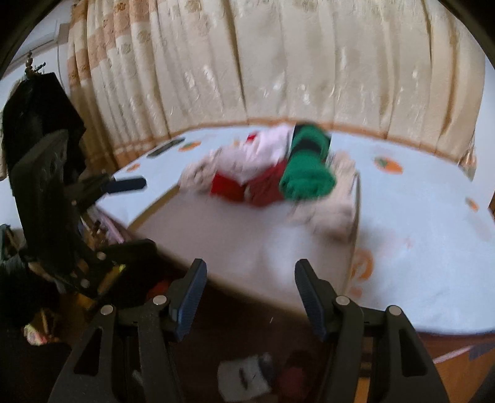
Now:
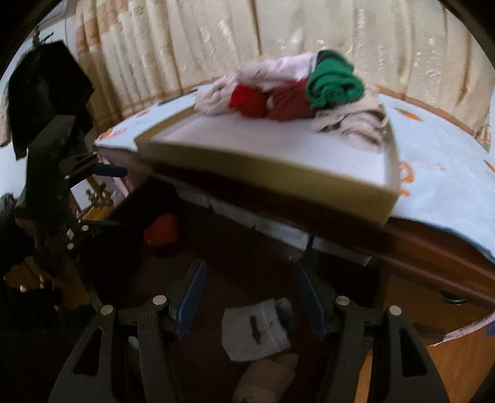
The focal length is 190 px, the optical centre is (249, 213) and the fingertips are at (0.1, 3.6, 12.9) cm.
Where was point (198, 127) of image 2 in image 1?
[183, 213]
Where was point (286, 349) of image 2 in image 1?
[268, 393]
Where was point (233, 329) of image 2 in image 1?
[226, 378]
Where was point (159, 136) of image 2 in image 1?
[149, 222]
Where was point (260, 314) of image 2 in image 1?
[246, 367]
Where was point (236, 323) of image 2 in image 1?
[229, 373]
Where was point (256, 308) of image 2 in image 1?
[244, 362]
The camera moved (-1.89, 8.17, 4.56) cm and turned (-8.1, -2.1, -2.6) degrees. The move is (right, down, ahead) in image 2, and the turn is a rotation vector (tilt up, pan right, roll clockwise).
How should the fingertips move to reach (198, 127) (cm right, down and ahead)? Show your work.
Match in image 1: (183, 213)
Lens distortion: too large to triangulate
Depth ~ 26.9 cm
Right of the camera ~ -8.1 cm
Down from the camera ~ -13.4 cm
From the fingertips = (right, down, depth) - fingertips = (-8.1, -13.4, 26.9) - (0.1, 3.6, 12.9) = (-8.2, -17.0, 14.0) cm
Is that point where the fingertips would close? no
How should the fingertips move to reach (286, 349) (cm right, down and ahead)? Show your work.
Match in image 1: (268, 393)
Lens distortion: too large to triangulate
Depth ~ 17.9 cm
Right of the camera ~ 4.4 cm
Down from the camera ~ 16.0 cm
From the fingertips = (right, down, depth) - fingertips = (4.4, 16.0, 17.9) - (0.1, 3.6, 12.9) = (4.3, 12.4, 5.0) cm
Is that point where the fingertips would close? no
